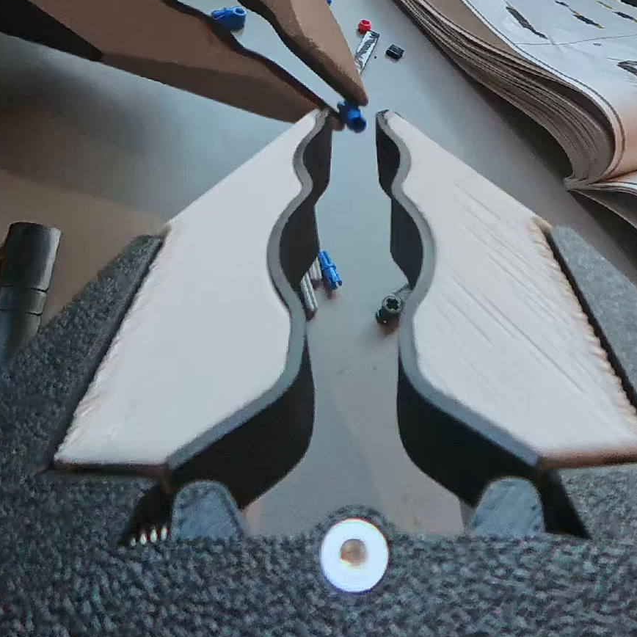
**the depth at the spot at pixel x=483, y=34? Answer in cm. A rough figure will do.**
29 centimetres

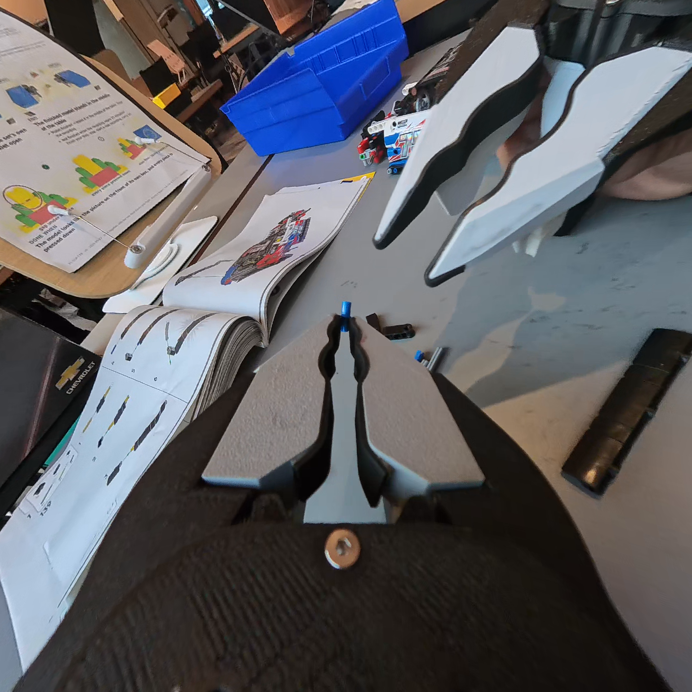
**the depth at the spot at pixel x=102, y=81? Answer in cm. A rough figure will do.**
42 centimetres

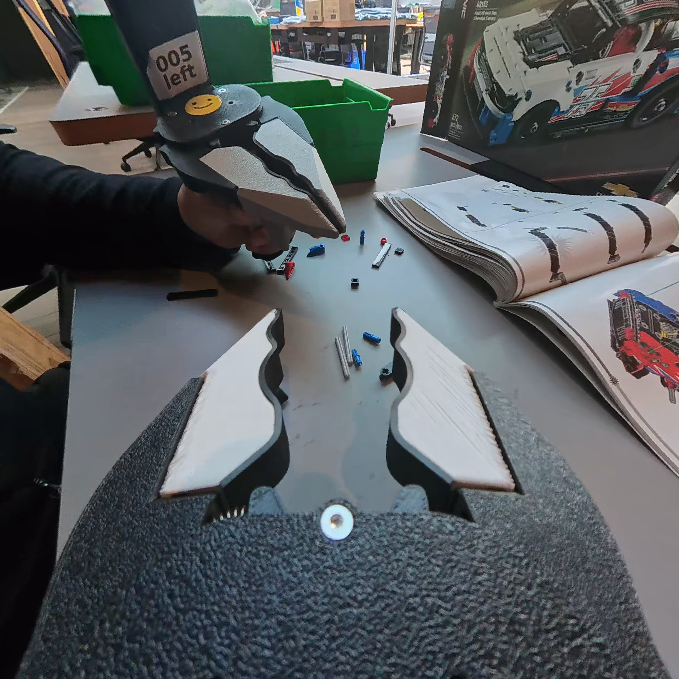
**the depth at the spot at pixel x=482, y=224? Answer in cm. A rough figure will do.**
30 centimetres

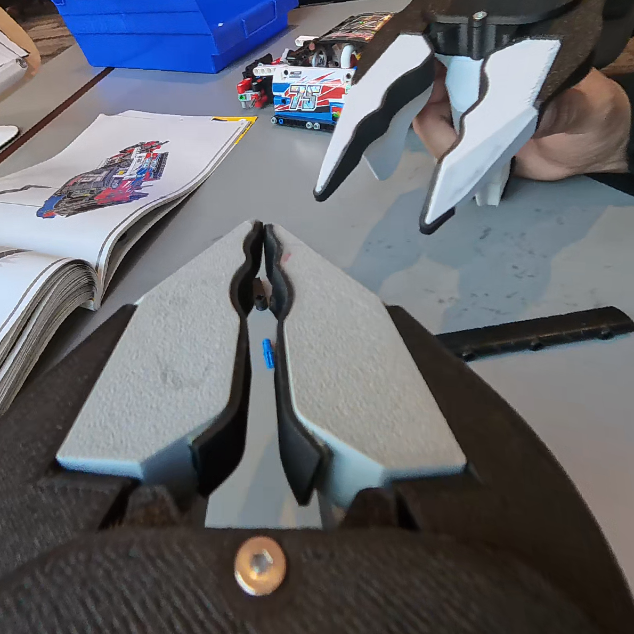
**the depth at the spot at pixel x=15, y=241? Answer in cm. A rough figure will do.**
27 centimetres

